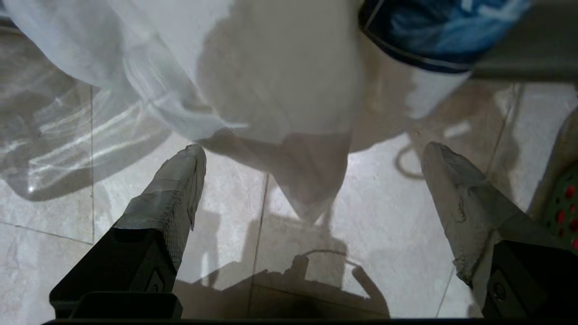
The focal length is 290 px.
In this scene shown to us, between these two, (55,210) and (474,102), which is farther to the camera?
(55,210)

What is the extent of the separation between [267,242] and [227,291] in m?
0.137

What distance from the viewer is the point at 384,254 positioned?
49.0cm

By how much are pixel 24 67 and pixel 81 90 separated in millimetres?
114

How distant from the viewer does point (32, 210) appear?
0.590 meters

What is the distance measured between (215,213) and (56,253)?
37.7 cm

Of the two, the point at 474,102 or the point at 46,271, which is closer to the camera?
the point at 474,102

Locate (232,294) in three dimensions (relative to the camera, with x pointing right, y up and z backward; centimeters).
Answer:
(-10.5, -25.5, -55.8)

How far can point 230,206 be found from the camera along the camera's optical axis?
0.518 meters

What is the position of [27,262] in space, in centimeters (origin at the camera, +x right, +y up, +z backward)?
(-56.2, -21.7, -62.6)

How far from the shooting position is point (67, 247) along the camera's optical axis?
599mm

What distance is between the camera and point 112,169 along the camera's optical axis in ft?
1.769

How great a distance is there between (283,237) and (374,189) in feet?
0.578

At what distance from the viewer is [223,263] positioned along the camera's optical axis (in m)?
0.546

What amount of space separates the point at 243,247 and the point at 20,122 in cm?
48.2

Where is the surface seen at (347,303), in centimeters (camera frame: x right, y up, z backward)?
(10.9, -25.3, -52.1)

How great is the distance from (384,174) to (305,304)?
28.3 centimetres

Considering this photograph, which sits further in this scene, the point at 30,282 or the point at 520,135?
the point at 30,282

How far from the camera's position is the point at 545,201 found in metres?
0.430

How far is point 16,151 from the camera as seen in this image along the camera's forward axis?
1.846ft

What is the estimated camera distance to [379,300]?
0.510m
